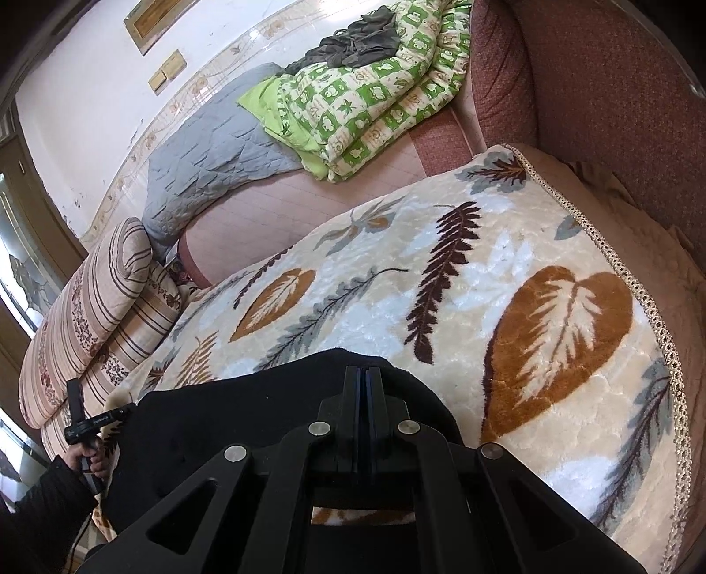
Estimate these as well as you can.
Prompt: From this vantage point, how far off is point <407, 466>? Round it. Use a full sentence.
Response: Looking through the camera, point <407, 466> is about 0.07 m away.

Prompt: 0.3 m: is point <302, 197> farther than that from the camera? Answer yes or no.
Response: yes

Prompt: Could you estimate how far point <371, 300> is from the camera? Round it. Use a full sentence.
Response: The image puts point <371, 300> at a depth of 0.27 m.

Prompt: What is the depth value of point <204, 237>? Round it. Use a full sentence.
Response: The distance between the lens and point <204, 237> is 0.62 m.

Prompt: Are the camera and point <475, 230> less than 0.2 m apart? Answer yes or no.
Response: no

